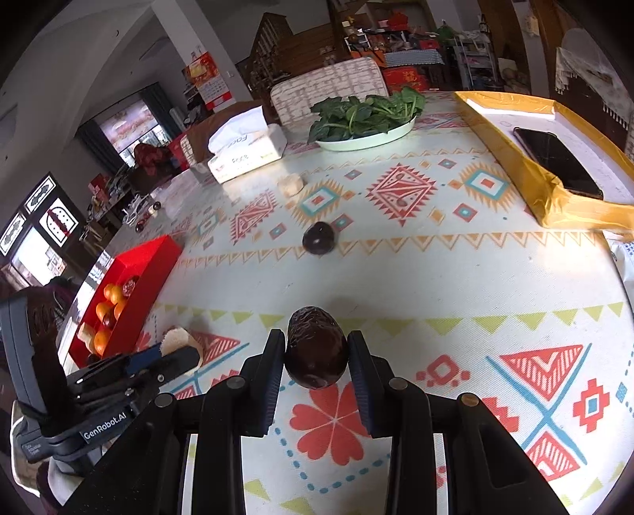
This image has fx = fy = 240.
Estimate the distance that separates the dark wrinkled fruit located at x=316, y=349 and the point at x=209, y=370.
11.3cm.
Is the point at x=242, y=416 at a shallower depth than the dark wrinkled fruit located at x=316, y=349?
Yep.
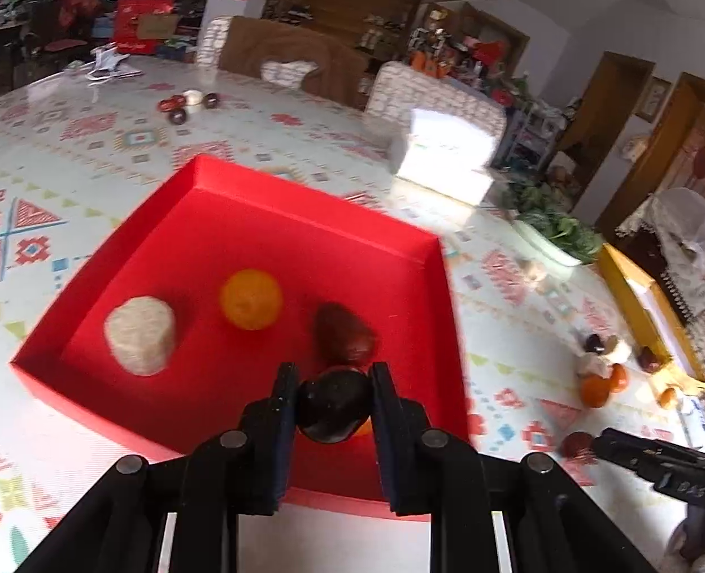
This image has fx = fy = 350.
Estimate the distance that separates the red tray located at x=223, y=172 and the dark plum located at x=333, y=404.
24.7cm.
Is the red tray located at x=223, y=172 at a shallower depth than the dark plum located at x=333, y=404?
Nope.
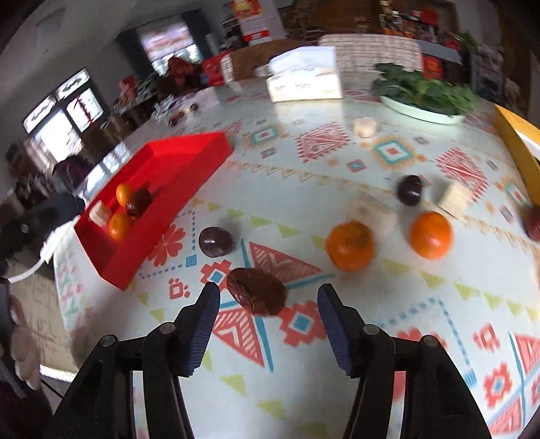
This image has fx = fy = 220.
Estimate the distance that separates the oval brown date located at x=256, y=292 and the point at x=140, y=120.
460.2cm.
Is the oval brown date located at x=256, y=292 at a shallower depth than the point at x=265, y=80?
Yep.
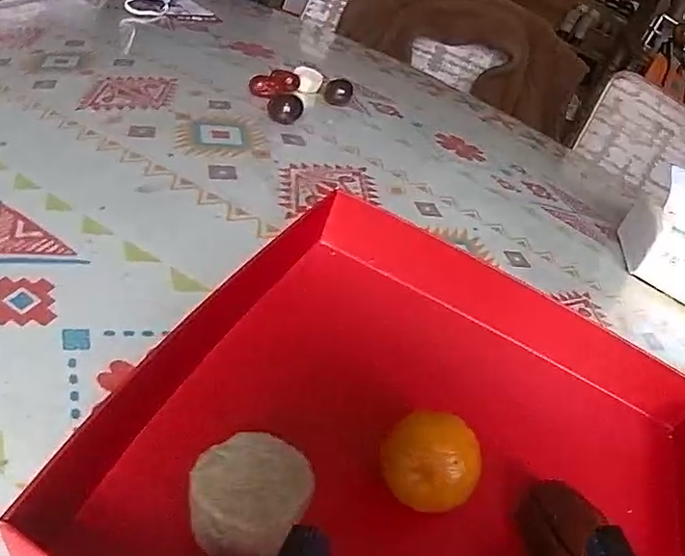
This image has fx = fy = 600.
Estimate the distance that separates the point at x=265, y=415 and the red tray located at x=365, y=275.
11.6cm.
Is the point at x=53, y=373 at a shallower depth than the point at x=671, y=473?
Yep.
